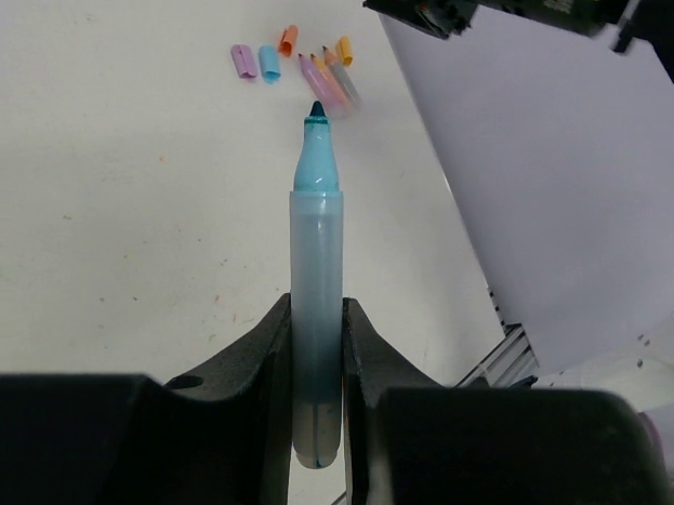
Depth of pixel <313, 163> from the viewer in mm? Leave out the unit. 111
Checking: how far is pixel <282, 236> from my camera right now in mm? Leave out the unit. 501
Where along the depth axis is pixel <360, 290>, counting from the camera in mm? Leave out the unit. 562
camera to pixel <11, 288> distance pls
Give it in mm. Leave out the unit. 318
Is distance camera to pixel <666, 158> smaller than 1000 millimeters? (yes/no) Yes
Between pixel <545, 304> and pixel <306, 495>, what's the distance in mm? Leave out the unit. 553
Which one is more in the foreground, pixel <306, 495> or pixel <545, 304>? pixel <306, 495>
how far pixel <282, 236> from pixel <360, 290>
Give it in mm. Leave out the unit. 132
